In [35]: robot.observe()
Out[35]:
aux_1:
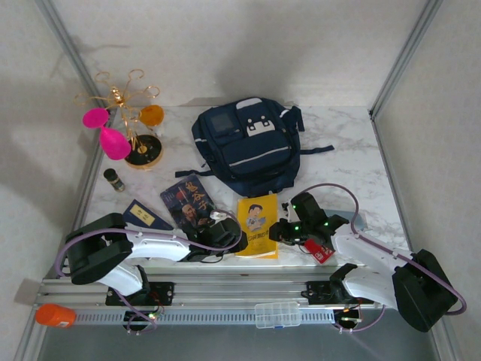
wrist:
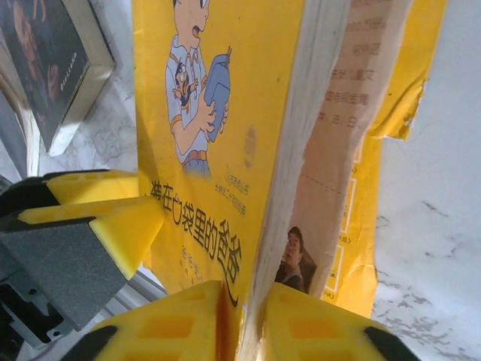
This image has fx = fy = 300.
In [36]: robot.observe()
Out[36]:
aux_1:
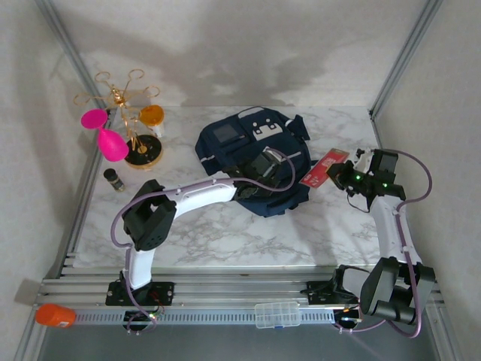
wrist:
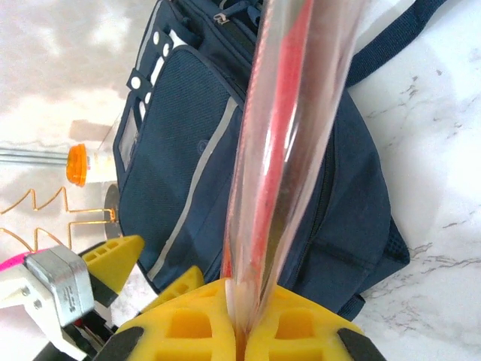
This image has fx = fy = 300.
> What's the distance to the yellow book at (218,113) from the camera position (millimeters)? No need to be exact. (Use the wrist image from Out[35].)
95 mm
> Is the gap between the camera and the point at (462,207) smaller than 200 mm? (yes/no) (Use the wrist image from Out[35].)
yes
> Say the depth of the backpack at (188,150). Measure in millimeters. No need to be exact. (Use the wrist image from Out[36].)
273 mm
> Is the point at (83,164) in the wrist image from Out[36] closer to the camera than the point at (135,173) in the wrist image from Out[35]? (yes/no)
no
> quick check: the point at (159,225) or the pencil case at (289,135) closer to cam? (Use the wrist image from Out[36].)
the pencil case at (289,135)
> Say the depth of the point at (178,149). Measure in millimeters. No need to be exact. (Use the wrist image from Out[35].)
132 mm
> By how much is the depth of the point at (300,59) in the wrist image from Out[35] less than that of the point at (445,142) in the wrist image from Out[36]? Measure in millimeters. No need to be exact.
141 mm
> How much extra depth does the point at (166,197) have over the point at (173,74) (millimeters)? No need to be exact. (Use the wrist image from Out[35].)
21 mm
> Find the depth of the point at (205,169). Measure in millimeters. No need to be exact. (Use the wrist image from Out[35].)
107 mm
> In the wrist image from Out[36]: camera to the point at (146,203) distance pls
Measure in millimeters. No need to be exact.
335 mm
